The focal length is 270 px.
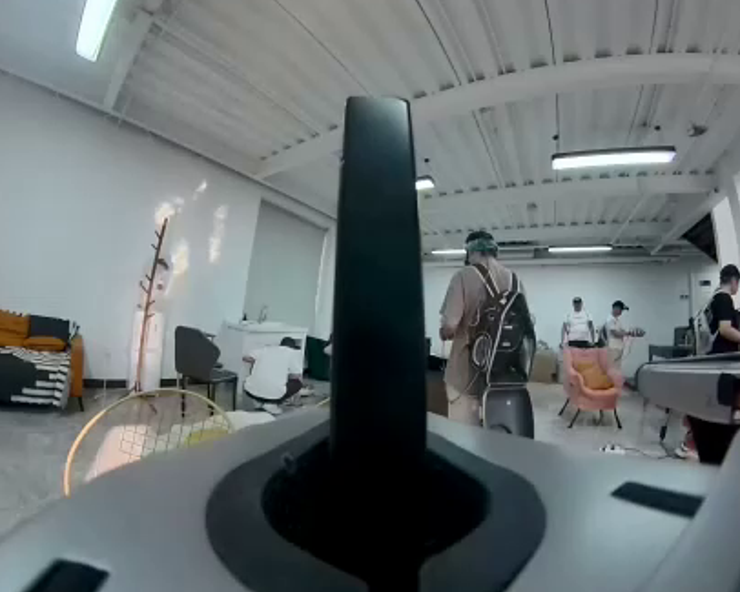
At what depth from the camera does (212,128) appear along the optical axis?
7.990ft

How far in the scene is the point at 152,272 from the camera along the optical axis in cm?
204.2

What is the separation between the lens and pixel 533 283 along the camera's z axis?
15.532 feet

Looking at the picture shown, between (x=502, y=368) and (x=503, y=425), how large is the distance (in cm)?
28.4

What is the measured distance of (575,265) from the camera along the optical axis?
4.412m

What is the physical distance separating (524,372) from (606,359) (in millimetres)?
2434

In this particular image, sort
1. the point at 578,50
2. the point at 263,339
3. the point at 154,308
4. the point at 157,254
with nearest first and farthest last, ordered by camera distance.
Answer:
the point at 578,50
the point at 157,254
the point at 154,308
the point at 263,339

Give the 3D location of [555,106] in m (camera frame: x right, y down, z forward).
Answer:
(1.574, -1.548, 1.743)

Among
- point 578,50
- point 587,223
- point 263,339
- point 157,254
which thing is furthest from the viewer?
point 587,223

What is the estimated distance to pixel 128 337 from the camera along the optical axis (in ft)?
7.373

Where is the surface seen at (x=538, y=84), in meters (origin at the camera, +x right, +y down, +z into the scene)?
(1.183, -1.425, 1.406)

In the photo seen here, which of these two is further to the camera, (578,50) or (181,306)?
(181,306)

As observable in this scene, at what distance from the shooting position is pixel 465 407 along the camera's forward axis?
1382 mm

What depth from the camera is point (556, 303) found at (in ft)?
14.874

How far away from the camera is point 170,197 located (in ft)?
8.300

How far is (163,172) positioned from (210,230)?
877 millimetres

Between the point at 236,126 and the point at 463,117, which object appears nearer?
the point at 463,117

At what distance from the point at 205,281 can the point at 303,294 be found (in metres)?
1.673

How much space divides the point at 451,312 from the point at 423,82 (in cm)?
177.6

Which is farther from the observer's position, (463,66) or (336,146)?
(336,146)

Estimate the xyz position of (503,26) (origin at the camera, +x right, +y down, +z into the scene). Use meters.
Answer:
(0.863, -1.658, 1.154)

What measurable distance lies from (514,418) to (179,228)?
3.466 m

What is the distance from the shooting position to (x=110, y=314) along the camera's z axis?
2.094 metres
